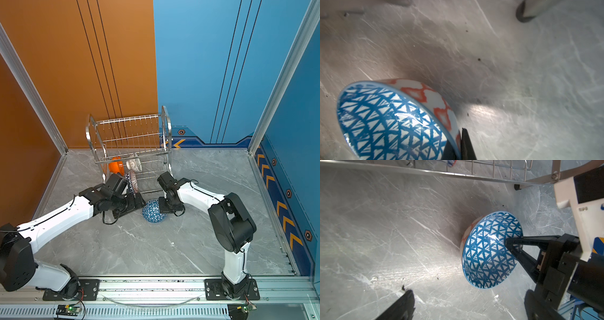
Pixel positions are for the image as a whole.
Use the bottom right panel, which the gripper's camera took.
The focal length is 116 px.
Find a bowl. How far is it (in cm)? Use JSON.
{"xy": [486, 258], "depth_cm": 21.9}
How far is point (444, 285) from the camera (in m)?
0.210
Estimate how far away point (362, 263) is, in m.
0.149
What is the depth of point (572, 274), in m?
0.120
